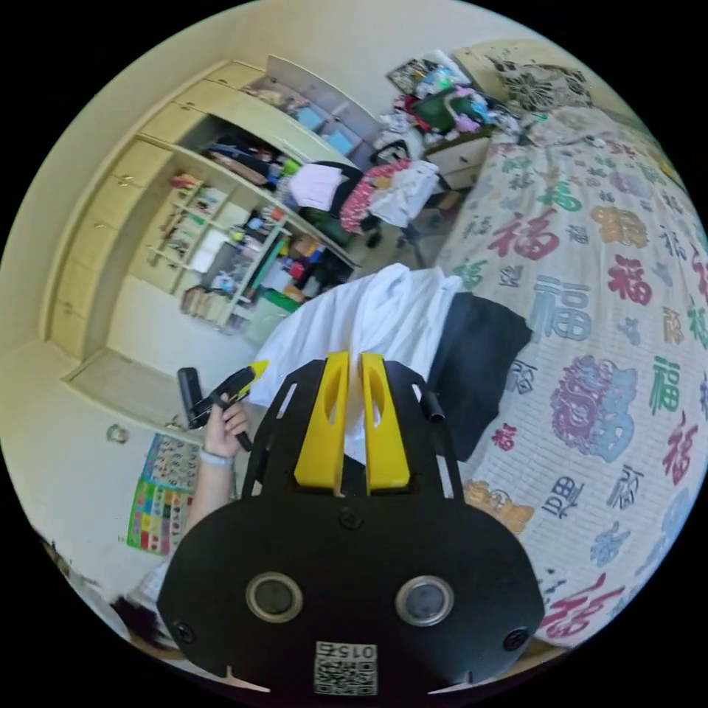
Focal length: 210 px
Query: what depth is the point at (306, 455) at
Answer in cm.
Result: 6.5cm
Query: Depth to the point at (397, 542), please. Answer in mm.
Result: 39mm
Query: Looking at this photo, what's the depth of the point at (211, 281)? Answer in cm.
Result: 152.0cm
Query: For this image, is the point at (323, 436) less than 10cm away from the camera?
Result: yes
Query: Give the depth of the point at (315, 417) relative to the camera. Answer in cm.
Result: 7.8cm
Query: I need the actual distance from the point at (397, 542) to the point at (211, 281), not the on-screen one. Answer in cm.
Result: 211.7cm
